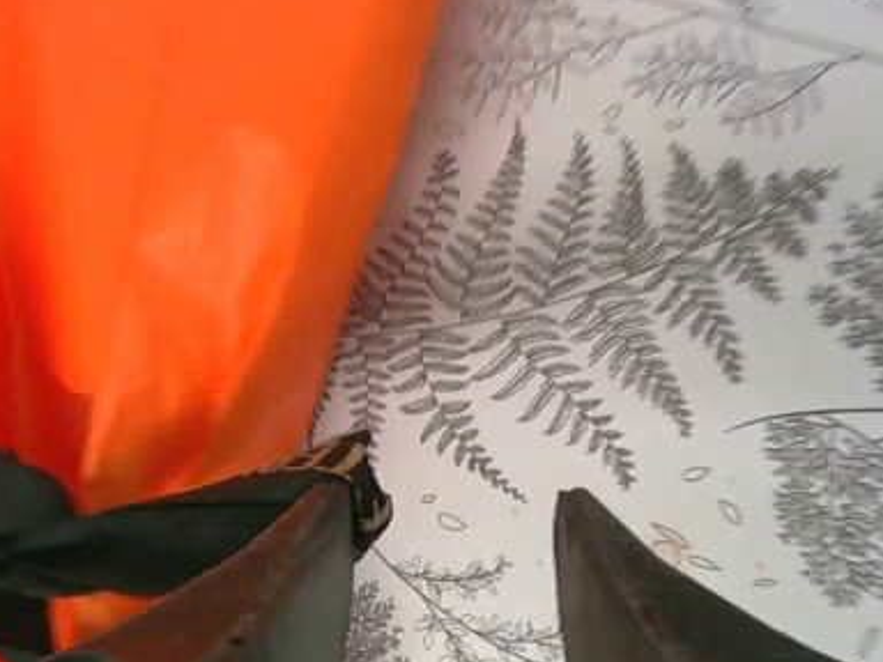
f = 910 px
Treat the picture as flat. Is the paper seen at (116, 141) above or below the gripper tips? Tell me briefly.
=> The paper seen at (116, 141) appears above the gripper tips in the picture.
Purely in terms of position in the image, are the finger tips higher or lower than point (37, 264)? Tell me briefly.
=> The finger tips are lower in the image.
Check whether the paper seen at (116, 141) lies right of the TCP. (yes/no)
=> no
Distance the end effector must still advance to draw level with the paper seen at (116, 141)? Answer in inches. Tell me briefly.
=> Still 4.2 in.
